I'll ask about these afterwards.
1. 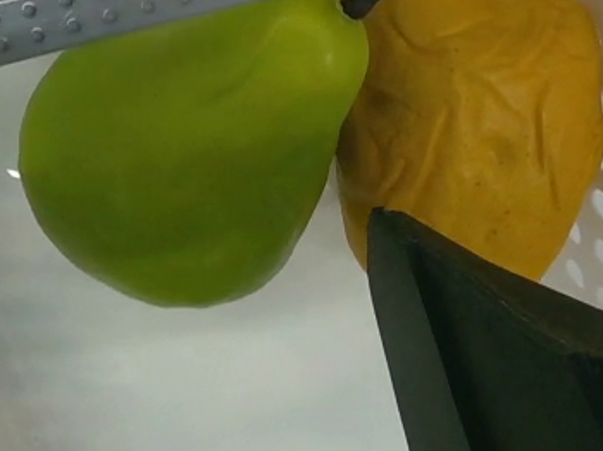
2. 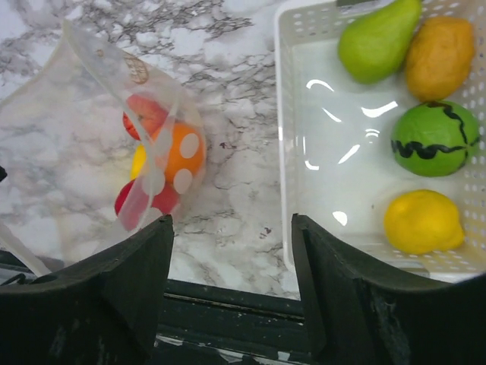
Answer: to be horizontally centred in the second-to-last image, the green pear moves right.
